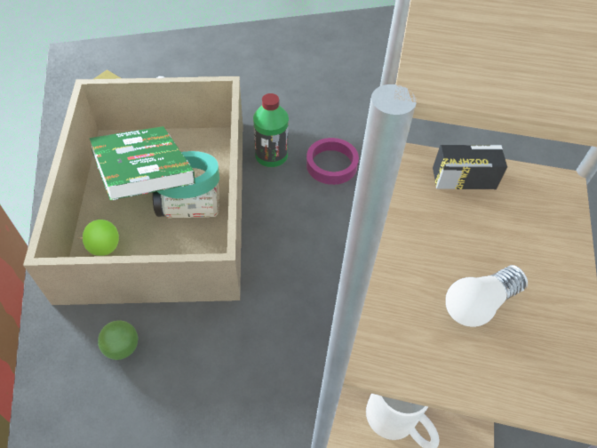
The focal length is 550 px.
Looking through the camera, the bottle at column 271, row 132 is about 97.5 centimeters away.
A straight line from the book at column 140, row 163 to the bottle at column 271, row 132 would be 23.6 centimeters long.
The box at column 469, row 167 sits 57.7 centimeters from the camera.
